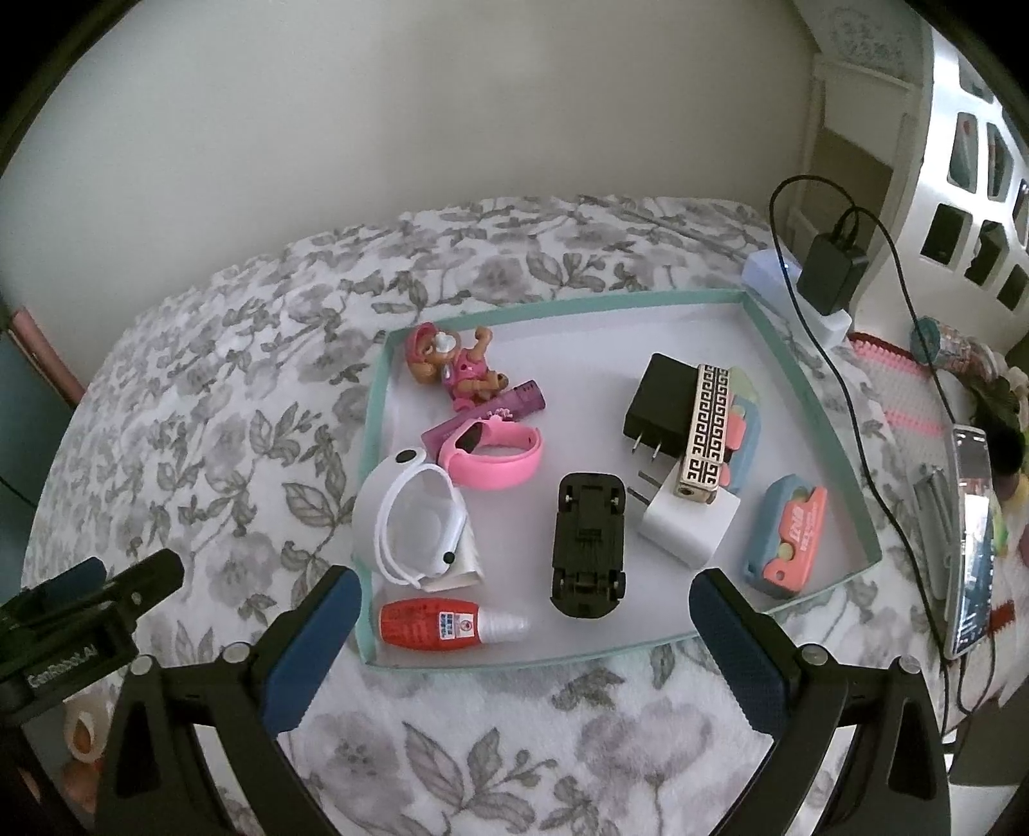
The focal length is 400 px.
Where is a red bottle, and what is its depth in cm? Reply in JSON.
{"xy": [444, 622], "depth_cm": 17.7}
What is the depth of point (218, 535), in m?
0.239
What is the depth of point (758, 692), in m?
0.063
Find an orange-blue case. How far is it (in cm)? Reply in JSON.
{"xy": [788, 537], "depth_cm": 17.5}
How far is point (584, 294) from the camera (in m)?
0.323
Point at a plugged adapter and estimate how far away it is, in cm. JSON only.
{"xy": [830, 267], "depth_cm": 21.8}
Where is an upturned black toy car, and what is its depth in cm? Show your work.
Location: (589, 544)
Opposite edges: (553, 544), (624, 547)
Size in pixels = √((624 - 553)² + (547 - 544)²) = 71 px
Actual size ≈ 3.5 cm
Distance = focal length · actual size / size in pixels = 400 · 3.5 / 71 = 19.7 cm
